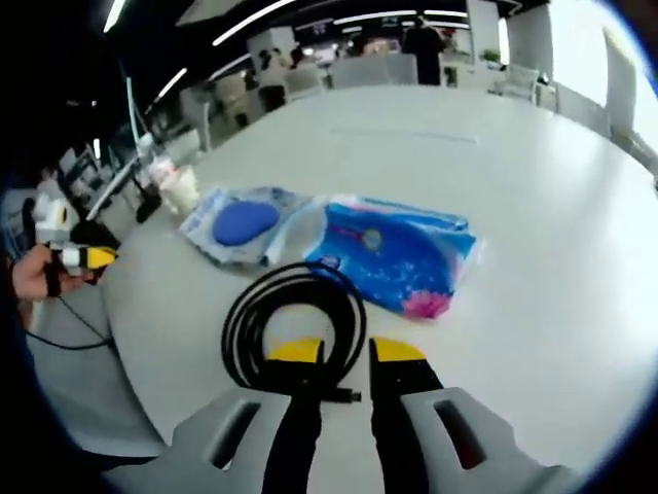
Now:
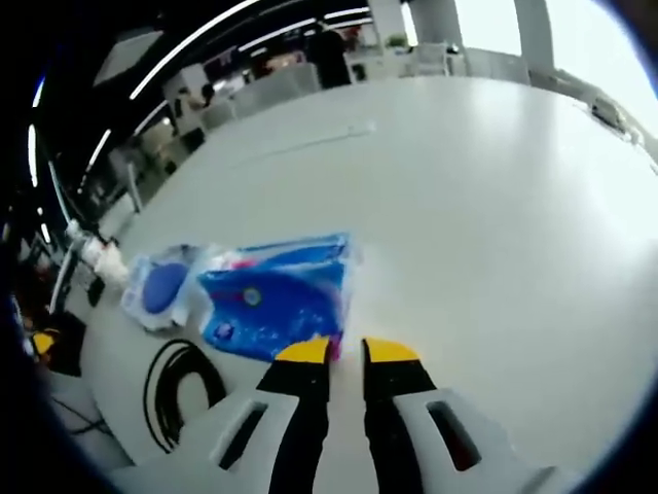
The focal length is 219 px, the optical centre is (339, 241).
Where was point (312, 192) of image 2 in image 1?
[414, 177]
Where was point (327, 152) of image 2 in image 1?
[428, 146]
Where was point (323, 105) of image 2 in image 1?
[420, 99]
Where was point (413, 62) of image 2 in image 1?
[504, 81]
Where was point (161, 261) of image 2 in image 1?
[244, 198]
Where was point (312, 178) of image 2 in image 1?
[414, 164]
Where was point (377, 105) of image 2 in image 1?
[474, 116]
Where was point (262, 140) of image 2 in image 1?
[359, 115]
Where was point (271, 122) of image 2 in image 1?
[367, 101]
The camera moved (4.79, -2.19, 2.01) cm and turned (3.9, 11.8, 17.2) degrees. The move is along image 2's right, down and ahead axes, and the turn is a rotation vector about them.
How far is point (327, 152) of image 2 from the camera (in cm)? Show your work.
Same point in image 1: (428, 146)
Lens distortion: too large to triangulate
Estimated depth ≈ 31.8 cm
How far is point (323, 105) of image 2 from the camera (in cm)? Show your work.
Same point in image 1: (420, 99)
Lens distortion: too large to triangulate
Estimated depth ≈ 55.9 cm
